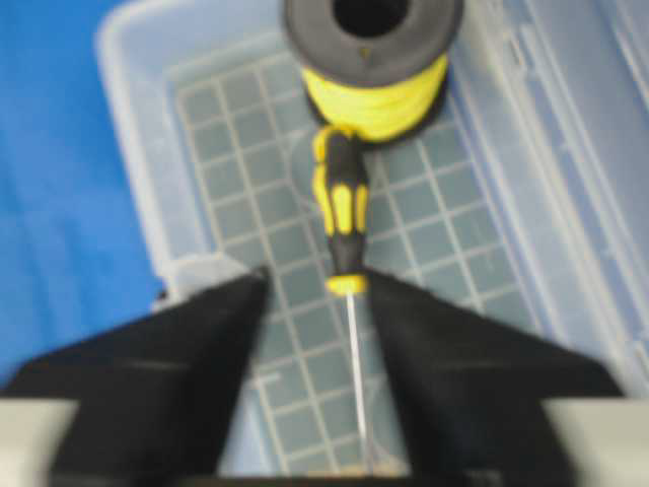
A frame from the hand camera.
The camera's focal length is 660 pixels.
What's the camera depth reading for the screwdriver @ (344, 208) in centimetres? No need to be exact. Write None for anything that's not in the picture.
34 centimeters.

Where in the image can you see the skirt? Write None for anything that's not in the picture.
None

